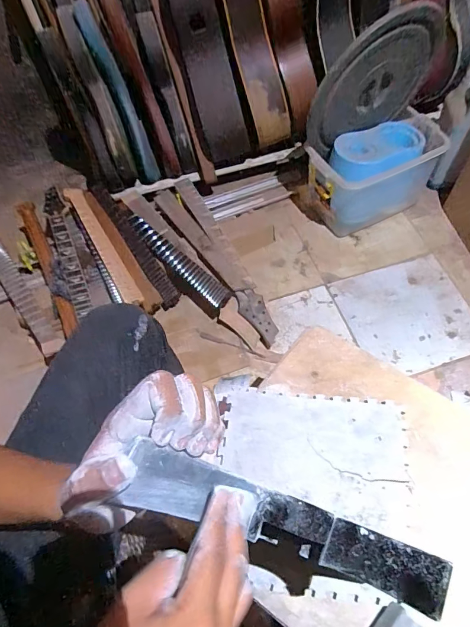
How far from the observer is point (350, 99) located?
123.4cm

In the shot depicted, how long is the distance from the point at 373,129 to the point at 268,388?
106.8cm

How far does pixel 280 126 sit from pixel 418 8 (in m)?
0.486

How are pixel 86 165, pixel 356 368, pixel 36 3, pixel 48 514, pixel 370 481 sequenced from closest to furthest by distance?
pixel 48 514, pixel 370 481, pixel 356 368, pixel 36 3, pixel 86 165

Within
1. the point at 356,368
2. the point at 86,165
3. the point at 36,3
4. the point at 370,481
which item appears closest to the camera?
the point at 370,481

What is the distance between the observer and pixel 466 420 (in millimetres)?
597

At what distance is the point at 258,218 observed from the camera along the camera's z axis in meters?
1.446

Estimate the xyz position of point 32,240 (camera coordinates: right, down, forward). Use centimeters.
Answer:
(-64.7, -20.7, 137.4)

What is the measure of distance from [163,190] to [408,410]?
1.146m

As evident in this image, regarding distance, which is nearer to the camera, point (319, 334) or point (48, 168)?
point (319, 334)

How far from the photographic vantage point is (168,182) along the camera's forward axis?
147.1 cm

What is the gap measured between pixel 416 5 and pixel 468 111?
369 mm

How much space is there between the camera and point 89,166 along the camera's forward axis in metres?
1.686

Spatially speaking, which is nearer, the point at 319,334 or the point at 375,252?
the point at 319,334

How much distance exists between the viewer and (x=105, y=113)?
151.0 cm

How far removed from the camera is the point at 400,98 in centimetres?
131.7

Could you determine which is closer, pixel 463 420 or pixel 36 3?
pixel 463 420

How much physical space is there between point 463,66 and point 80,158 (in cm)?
142.1

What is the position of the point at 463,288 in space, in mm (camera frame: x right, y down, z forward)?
(748, -65, 1217)

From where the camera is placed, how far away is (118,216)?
1.368m

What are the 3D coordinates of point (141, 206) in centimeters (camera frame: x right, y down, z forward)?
(-30.2, -32.9, 141.2)

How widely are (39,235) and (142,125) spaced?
52.5 centimetres

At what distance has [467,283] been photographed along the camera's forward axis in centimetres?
123.1
